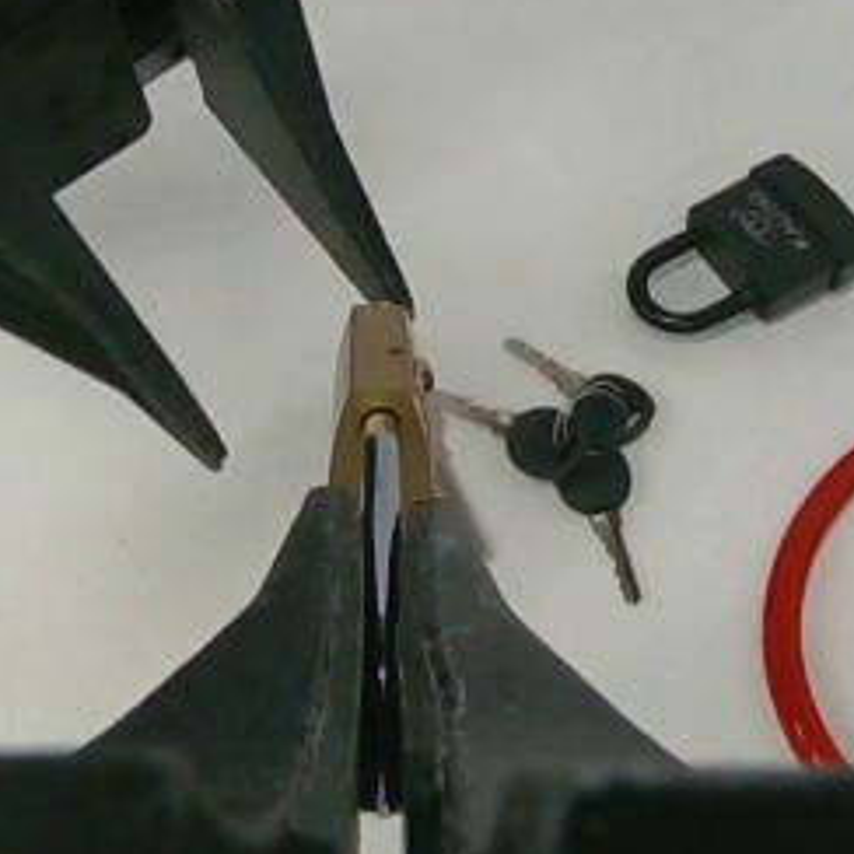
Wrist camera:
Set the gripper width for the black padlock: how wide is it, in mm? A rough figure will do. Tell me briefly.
Just about 53 mm.
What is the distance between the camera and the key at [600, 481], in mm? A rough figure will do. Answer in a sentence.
It's about 477 mm away.
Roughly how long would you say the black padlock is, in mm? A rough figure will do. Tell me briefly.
around 87 mm
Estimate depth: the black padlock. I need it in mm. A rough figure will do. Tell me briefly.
Roughly 513 mm from the viewpoint.
